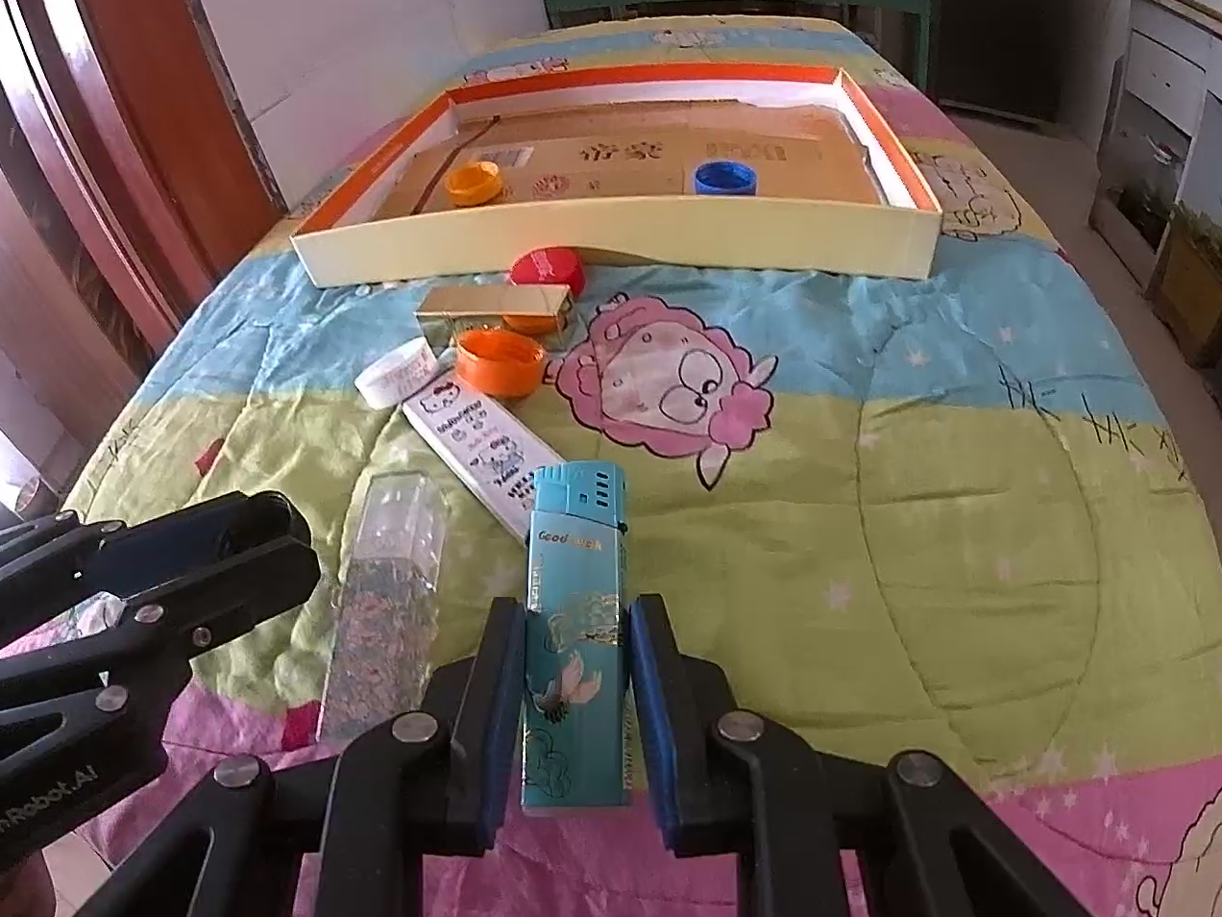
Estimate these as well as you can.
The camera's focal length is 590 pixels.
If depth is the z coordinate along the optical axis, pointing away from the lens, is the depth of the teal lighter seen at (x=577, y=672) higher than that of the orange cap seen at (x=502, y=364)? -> No.
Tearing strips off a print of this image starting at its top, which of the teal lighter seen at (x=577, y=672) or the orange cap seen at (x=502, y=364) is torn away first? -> The orange cap.
